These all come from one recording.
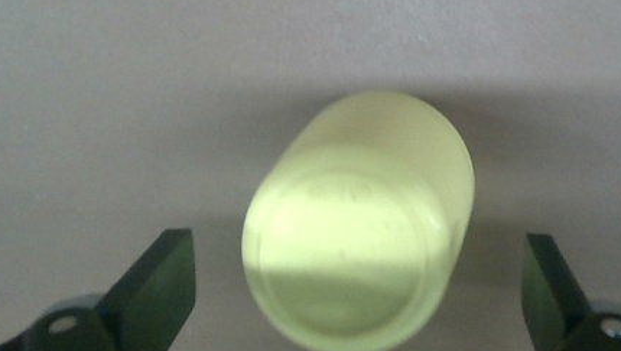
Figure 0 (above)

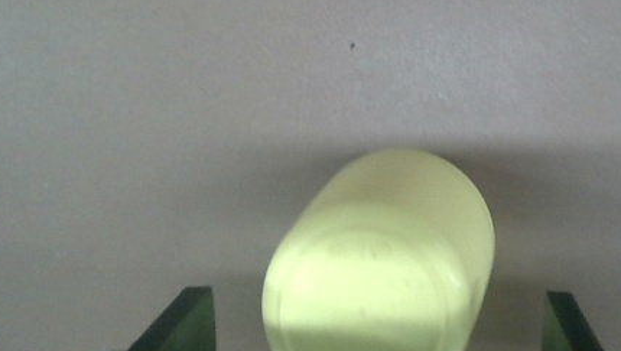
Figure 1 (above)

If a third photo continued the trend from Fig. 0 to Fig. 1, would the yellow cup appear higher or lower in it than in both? lower
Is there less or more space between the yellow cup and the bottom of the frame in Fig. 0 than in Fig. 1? more
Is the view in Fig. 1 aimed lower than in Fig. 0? no
